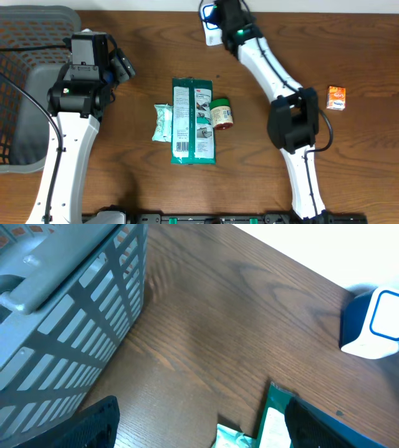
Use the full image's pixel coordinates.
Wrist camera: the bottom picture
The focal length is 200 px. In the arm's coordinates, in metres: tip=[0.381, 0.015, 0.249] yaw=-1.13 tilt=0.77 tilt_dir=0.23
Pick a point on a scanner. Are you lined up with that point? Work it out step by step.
Scanner: pixel (374, 327)
Spot straight below the gripper: (169, 400)
Error right in the picture ≈ 0.356 m
Error up in the picture ≈ 0.128 m
Picture right, in the arm's axes = (cos(yaw), sin(yaw)) = (cos(-1.13), sin(-1.13)) = (0.427, -0.904)
Picture up, in the arm's axes = (-sin(yaw), cos(yaw)) = (0.904, 0.427)
Move = error right × picture right + error up × picture up = 0.356 × (0.427, -0.904) + 0.128 × (0.904, 0.427) = (0.268, -0.267) m
Target = tip + move = (0.381, 0.015) + (0.268, -0.267) = (0.649, -0.252) m
Distance to move = √(0.268² + (-0.267)²) = 0.378 m
Lined up (within 0.02 m)? 0.378 ≥ 0.02, so no
